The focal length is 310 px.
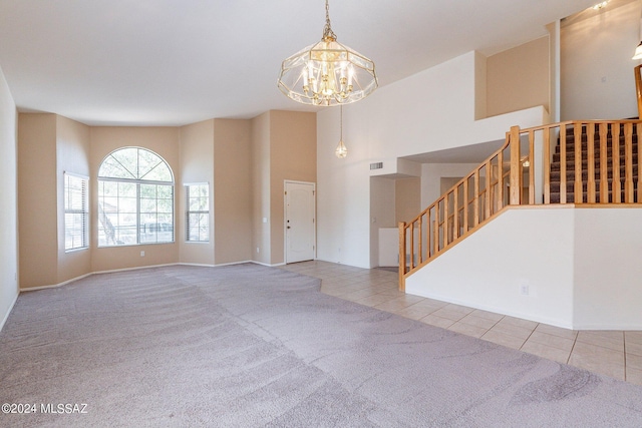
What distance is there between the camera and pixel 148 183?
7215 mm

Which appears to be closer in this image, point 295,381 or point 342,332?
point 295,381

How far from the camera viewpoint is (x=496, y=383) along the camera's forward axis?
7.48 ft

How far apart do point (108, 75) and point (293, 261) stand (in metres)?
5.00

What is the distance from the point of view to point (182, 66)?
4.39 m

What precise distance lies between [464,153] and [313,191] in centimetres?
363

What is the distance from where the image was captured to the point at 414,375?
7.87 feet

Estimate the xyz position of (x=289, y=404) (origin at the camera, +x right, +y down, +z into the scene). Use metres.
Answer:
(-0.21, 1.28, 2.05)

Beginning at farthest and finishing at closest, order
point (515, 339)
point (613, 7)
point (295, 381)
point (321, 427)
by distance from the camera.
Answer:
1. point (613, 7)
2. point (515, 339)
3. point (295, 381)
4. point (321, 427)

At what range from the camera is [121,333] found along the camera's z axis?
334cm

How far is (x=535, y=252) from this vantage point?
3.56 meters

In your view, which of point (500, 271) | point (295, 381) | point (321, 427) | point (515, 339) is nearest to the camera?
point (321, 427)

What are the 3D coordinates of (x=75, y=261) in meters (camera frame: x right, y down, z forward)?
(-4.87, 0.94, 6.06)

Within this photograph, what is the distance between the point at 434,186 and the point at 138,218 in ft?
22.5

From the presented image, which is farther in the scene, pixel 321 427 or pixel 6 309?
pixel 6 309

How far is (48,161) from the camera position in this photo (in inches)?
215

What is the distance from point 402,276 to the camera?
4883mm

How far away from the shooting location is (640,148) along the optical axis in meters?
3.28

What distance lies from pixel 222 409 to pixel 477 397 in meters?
1.74

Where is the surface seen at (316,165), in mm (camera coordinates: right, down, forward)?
(-116, -1240, 7863)

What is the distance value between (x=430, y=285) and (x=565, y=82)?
18.9 feet

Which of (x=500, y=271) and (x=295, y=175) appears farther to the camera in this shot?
(x=295, y=175)

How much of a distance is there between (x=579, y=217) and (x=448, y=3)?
9.13ft
